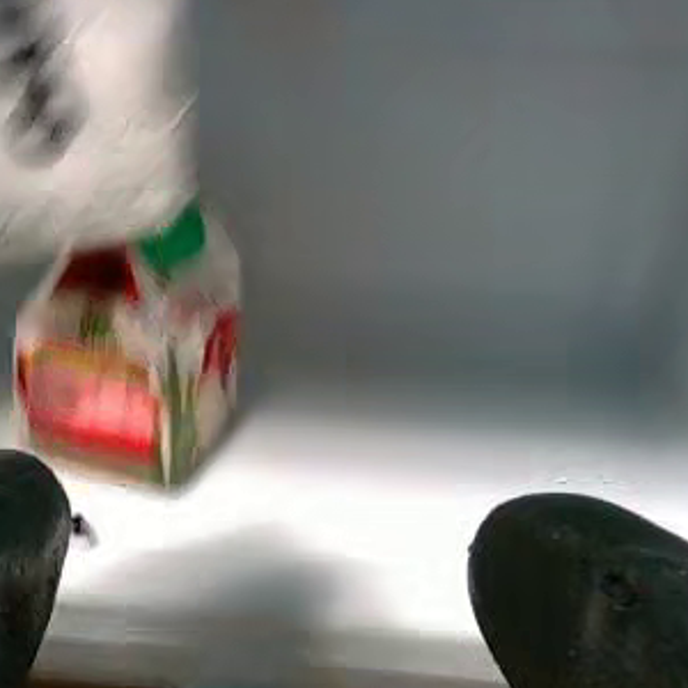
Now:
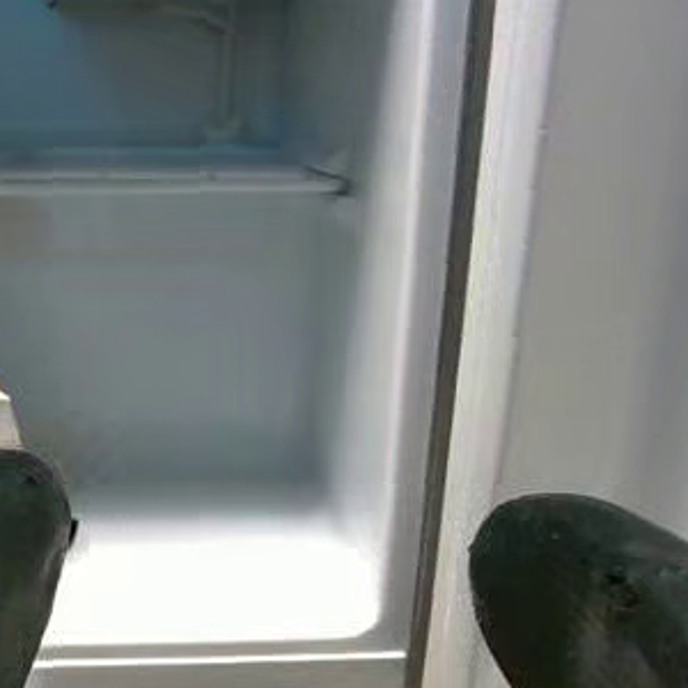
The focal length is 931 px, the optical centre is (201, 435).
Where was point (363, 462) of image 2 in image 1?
out of view
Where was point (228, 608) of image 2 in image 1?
hidden
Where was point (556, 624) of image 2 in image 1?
on the gripper
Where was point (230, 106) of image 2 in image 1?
out of view
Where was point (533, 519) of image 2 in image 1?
on the gripper
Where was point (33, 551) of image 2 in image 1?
on the gripper
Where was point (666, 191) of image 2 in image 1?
out of view
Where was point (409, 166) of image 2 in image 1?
out of view
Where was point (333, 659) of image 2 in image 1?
out of view
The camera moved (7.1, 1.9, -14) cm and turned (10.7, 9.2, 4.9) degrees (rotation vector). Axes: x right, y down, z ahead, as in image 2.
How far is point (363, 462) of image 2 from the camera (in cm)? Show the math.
In image 1: out of view, so can't triangulate
Depth ≈ 44.1 cm
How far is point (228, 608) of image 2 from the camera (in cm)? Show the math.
In image 1: hidden, so can't triangulate
Depth ≈ 45.7 cm
